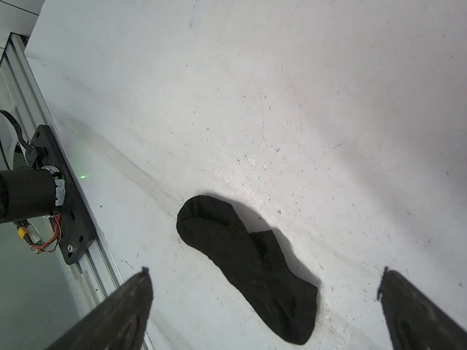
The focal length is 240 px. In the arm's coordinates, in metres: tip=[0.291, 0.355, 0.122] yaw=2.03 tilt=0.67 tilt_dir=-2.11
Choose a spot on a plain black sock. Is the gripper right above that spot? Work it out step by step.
Plain black sock: at (248, 255)
Going straight down, the gripper lands at: (316, 229)
Error right in the picture ≈ -0.052 m
Error up in the picture ≈ -0.022 m
Picture right, in the arm's axes = (cos(yaw), sin(yaw)) = (cos(2.03), sin(2.03)) = (-0.443, 0.896)
Picture up, in the arm's axes = (-sin(yaw), cos(yaw)) = (-0.896, -0.443)
Move = error right × picture right + error up × picture up = -0.052 × (-0.443, 0.896) + (-0.022) × (-0.896, -0.443) = (0.043, -0.037) m
New position = tip + move = (0.291, 0.355) + (0.043, -0.037) = (0.334, 0.318) m
Distance to move = √(0.043² + (-0.037)²) = 0.057 m
Lined up (within 0.02 m)? 0.057 ≥ 0.02, so no
